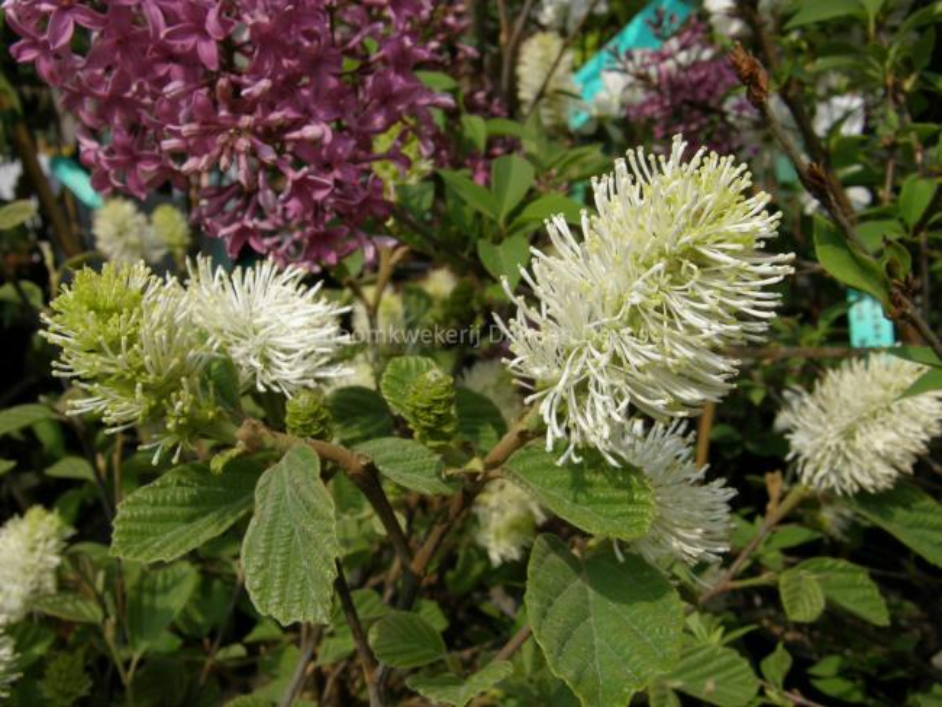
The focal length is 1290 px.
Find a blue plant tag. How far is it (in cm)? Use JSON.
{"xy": [868, 322], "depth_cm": 40.1}
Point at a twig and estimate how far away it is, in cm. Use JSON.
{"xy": [349, 468], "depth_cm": 22.1}
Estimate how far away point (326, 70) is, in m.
0.288
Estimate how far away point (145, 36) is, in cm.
27.7
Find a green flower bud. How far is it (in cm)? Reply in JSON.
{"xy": [432, 407], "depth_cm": 22.8}
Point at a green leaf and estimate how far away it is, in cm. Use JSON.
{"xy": [292, 542], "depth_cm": 21.0}
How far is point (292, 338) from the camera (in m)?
0.257
